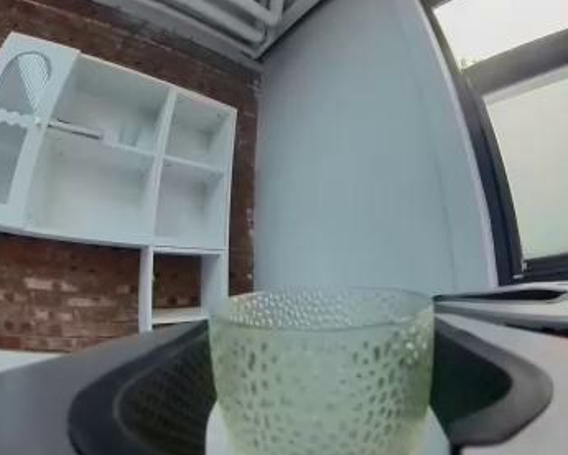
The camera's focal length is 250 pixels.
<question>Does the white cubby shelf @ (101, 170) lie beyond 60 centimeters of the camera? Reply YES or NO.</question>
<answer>YES</answer>
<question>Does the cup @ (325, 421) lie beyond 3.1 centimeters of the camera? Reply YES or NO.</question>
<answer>YES</answer>
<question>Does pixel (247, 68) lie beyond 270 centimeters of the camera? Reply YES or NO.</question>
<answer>NO</answer>
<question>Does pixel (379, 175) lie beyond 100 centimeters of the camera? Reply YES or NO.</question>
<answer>NO</answer>
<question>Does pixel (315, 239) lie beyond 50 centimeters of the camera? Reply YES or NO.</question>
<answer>YES</answer>
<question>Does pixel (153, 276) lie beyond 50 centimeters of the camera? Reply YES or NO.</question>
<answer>YES</answer>
